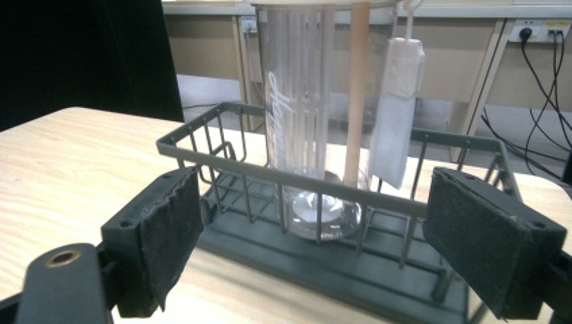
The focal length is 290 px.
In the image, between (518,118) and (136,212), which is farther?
(518,118)

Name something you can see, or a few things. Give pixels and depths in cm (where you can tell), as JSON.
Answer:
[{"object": "ribbed clear cup", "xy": [297, 101]}, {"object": "wooden stick", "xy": [358, 88], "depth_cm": 15.3}, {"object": "basket", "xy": [223, 158]}, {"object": "white sachet", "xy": [397, 110], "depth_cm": 18.5}]

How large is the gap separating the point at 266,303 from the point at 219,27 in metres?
1.691

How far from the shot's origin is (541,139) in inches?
54.09

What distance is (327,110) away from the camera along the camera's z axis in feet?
0.520

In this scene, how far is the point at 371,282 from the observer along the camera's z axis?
0.688 feet

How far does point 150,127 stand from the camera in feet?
1.594

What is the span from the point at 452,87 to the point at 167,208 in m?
1.619

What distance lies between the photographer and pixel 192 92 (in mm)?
2382

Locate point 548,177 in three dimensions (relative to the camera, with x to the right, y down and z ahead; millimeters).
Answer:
(1218, 73, 1349)

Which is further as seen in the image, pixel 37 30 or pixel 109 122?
pixel 37 30

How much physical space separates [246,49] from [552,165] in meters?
1.644

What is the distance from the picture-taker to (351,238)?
0.234 metres

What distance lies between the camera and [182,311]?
21.5cm

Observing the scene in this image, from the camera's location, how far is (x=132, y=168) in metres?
0.382

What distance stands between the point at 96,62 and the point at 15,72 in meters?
0.297

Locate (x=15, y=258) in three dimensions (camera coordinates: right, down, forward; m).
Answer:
(-0.243, 0.087, 0.263)

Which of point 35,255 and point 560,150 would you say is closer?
point 35,255
